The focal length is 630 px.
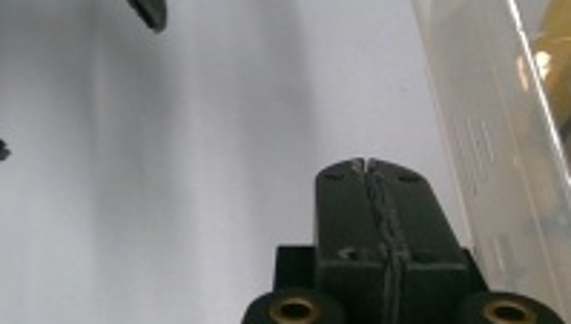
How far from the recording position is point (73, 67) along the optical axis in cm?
34.0

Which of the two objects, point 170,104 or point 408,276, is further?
point 170,104

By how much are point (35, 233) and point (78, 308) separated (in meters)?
0.045

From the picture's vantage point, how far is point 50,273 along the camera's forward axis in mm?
301

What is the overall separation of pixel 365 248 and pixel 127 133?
0.255 meters

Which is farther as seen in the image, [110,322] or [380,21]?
[380,21]

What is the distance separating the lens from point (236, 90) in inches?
12.77

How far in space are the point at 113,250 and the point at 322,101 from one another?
0.126 metres

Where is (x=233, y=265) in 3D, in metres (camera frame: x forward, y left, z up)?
(0.291, 0.024, -0.048)

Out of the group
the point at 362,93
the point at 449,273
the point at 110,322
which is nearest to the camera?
the point at 449,273

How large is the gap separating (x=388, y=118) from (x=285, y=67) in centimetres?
6.1

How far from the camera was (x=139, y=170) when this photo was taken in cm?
31.5

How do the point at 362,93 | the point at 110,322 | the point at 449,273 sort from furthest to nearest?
1. the point at 362,93
2. the point at 110,322
3. the point at 449,273

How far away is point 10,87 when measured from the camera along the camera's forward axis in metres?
0.340

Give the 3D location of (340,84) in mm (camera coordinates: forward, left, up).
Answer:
(319, -28, 40)

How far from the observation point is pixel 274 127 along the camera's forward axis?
31.4 centimetres

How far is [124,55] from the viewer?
33.9 centimetres

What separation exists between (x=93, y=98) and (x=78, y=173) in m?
0.042

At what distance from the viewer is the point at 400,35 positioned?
0.325 m

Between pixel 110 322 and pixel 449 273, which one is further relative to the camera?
pixel 110 322

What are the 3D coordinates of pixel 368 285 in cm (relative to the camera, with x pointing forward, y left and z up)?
(8.2, -1.1, -1.6)

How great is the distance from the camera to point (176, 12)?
345 millimetres

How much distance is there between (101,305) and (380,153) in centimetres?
15.0
